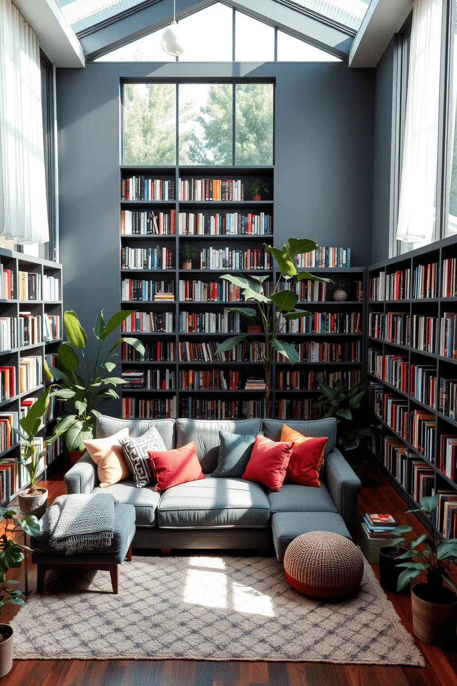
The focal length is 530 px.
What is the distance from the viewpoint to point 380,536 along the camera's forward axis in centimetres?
345

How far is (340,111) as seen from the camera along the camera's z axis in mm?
6023

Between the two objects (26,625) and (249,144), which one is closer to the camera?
(26,625)

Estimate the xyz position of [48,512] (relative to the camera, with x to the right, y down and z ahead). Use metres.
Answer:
(-1.06, 1.00, 3.11)

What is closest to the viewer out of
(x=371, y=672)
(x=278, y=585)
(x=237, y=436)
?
(x=371, y=672)

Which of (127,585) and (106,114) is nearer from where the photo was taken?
(127,585)

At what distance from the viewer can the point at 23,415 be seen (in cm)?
466

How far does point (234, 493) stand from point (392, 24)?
4603 mm

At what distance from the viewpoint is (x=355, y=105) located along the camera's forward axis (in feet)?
19.7

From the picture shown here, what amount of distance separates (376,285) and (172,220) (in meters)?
2.33

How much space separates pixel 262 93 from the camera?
608cm

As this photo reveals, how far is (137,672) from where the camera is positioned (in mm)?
2432

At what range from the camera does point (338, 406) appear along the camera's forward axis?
5305 mm

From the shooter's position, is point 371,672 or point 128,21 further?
point 128,21

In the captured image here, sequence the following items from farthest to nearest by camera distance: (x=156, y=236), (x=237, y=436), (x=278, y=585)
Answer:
(x=156, y=236) > (x=237, y=436) > (x=278, y=585)

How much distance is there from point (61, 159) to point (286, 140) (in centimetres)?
256

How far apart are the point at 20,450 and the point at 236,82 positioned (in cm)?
460

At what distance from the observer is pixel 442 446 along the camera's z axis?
365cm

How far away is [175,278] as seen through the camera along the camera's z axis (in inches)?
243

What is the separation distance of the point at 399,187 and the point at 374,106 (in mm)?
1385

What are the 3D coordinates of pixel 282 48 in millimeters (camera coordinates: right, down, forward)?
(611, -3355, 6031)

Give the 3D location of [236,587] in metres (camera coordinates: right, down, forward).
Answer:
(0.05, 1.46, 3.16)

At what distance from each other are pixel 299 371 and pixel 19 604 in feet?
13.5
